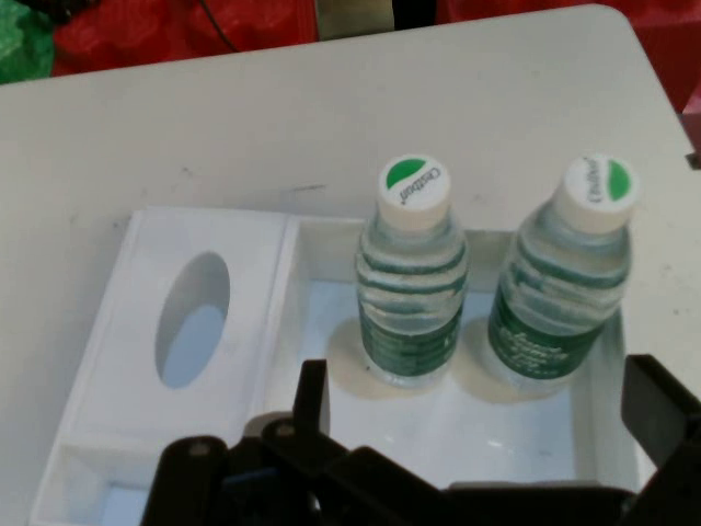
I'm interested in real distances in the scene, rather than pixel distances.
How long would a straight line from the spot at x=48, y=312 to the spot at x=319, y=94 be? 28.5cm.
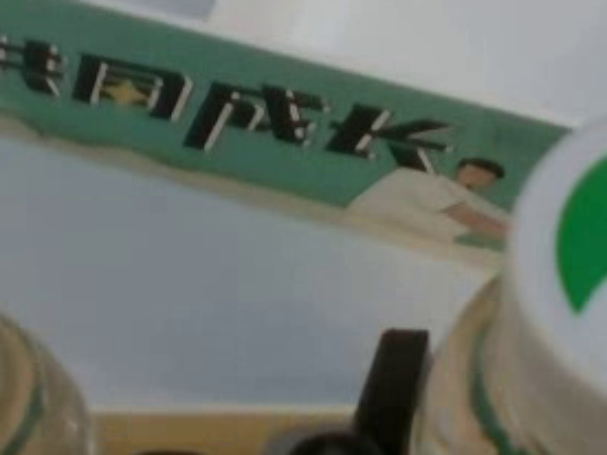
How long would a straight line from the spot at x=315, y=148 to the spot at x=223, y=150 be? 3.3cm.
